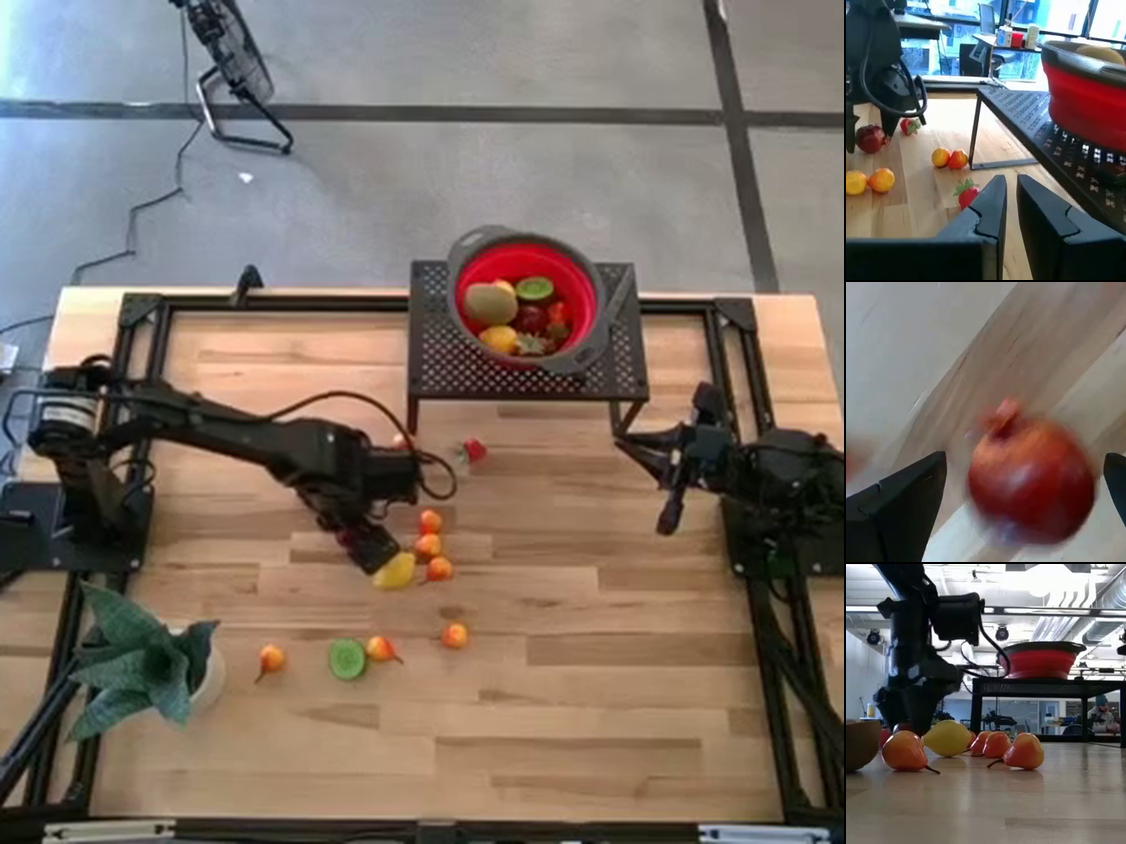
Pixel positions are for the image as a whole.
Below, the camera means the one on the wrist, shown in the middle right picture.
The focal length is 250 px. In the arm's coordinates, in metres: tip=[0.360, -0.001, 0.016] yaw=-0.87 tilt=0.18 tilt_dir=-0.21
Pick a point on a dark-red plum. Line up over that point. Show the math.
Dark-red plum: at (1030, 479)
Where the gripper would land: (1025, 467)
Gap right in the image ~ -0.005 m
Gap up in the image ~ 0.010 m (measured parallel to the ground, though from here the point appears below the landing spot)
Image right, in the arm's axes = (cos(yaw), sin(yaw)) = (cos(-0.87), sin(-0.87)) = (0.645, -0.764)
Image up, in the arm's axes = (-sin(yaw), cos(yaw)) = (0.764, 0.645)
Move = gap right * image right + gap up * image up = -0.005 * (0.645, -0.764) + 0.010 * (0.764, 0.645) = (0.004, 0.010) m
Goal = tip + move = (0.360, -0.001) + (0.004, 0.010) = (0.364, 0.009) m
Length of the move = sqrt(0.004**2 + 0.010**2) = 0.011 m
Lined up already (within 0.02 m)? 0.011 < 0.02, so yes
